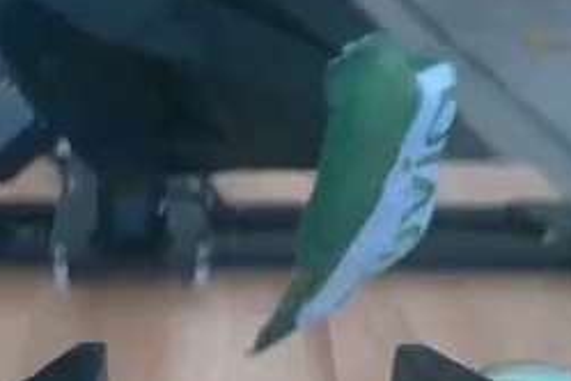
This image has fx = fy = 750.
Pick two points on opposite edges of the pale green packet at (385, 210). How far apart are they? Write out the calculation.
Real size ≈ 1.9 cm
Edge pixels: (313, 191), (426, 221)
Apparent size = √((426 - 313)² + (221 - 191)²) = 117 px
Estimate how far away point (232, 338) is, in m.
0.52
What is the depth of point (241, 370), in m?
0.49
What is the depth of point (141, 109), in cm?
17.0
